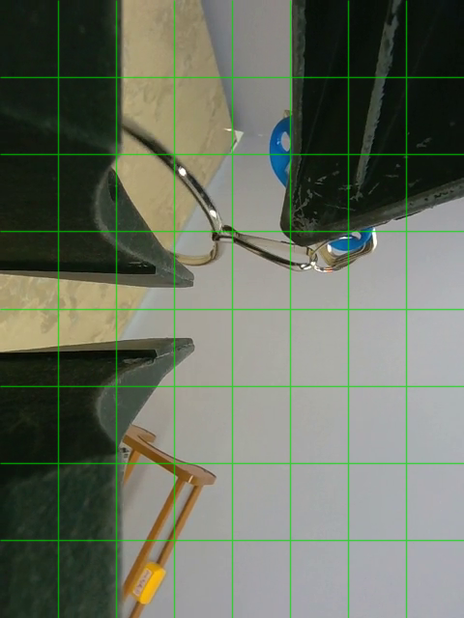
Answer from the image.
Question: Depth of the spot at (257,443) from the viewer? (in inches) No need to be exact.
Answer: 26

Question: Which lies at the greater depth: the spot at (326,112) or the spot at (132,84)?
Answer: spot at (132,84)

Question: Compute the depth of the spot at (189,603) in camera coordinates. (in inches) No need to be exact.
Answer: 24

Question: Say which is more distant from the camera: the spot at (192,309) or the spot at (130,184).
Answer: spot at (192,309)

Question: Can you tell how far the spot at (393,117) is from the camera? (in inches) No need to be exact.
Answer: 3

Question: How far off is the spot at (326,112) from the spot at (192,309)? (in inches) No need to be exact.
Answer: 28

